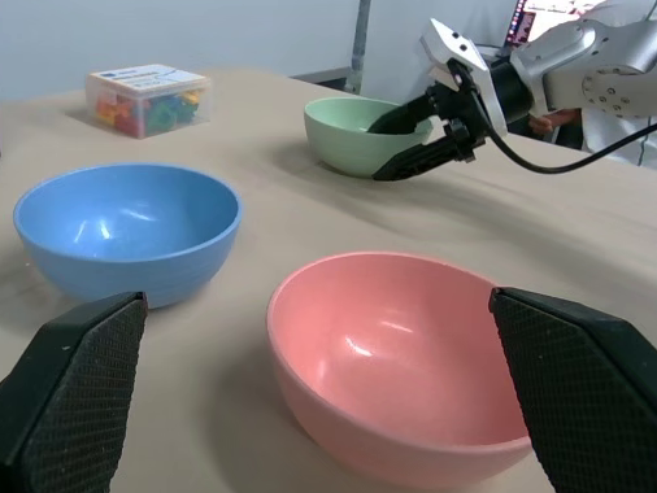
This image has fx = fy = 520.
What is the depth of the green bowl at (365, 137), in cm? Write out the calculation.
True size ≈ 11.3 cm
Endpoints: (308, 137), (427, 137)
Size in pixels = 427 - 308 = 119 px
Depth = focal length * true size / size in pixels = 520 * 11.3 / 119 = 49.4 cm
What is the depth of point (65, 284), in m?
0.280
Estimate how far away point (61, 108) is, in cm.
67.0
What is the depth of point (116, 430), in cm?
8.4
